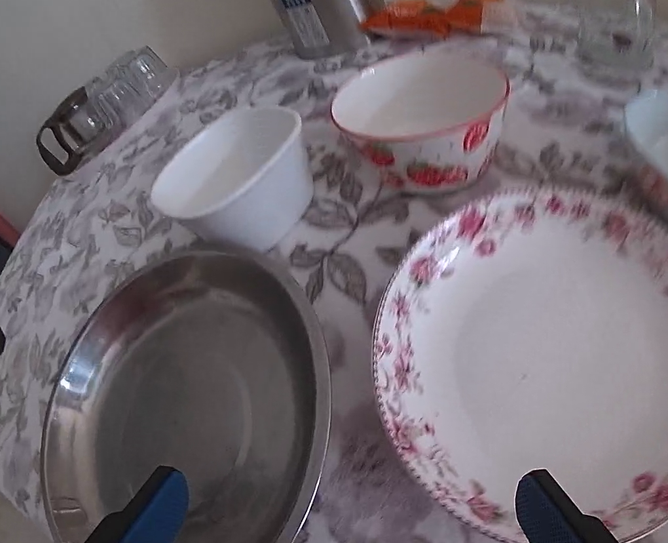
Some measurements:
Give a pixel on a steel plate, and its distance along the optical axis in cm. Write "N/A" for anything that's not in the picture. Answer: (185,442), 21.7 cm
Determine whether the point at (94,96) or the point at (303,188) is closer to the camera. Answer: The point at (303,188).
Looking at this photo, what's the depth of the strawberry bowl located at (420,120)? Write "N/A" for anything that's not in the picture. Answer: 30.8 cm.
At which pixel can you see the pink-flowered plate, and how far away, in cm? Write "N/A" for anything that's not in the picture. Answer: (558,363), 16.6 cm
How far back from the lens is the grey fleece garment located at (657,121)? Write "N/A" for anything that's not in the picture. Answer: N/A
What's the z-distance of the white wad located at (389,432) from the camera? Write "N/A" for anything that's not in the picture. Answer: N/A
How far into the scene is the point at (62,349), counting from the camera? Answer: 32.2 cm.
